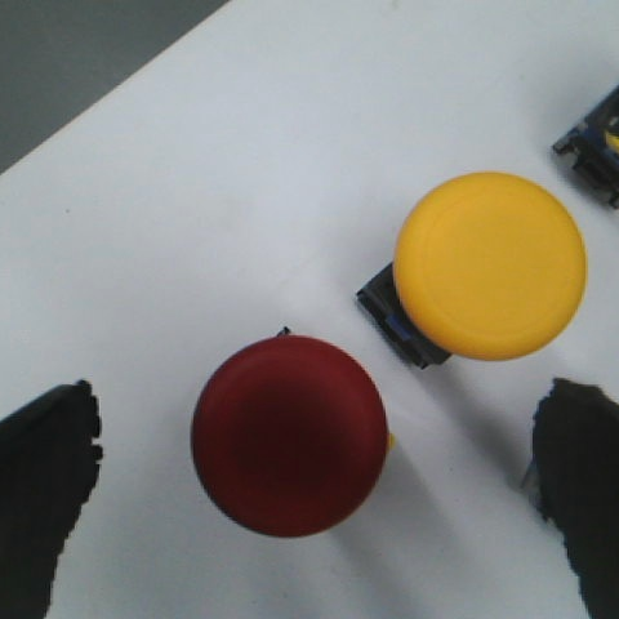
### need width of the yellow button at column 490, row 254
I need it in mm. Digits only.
38

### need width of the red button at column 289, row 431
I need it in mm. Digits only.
38

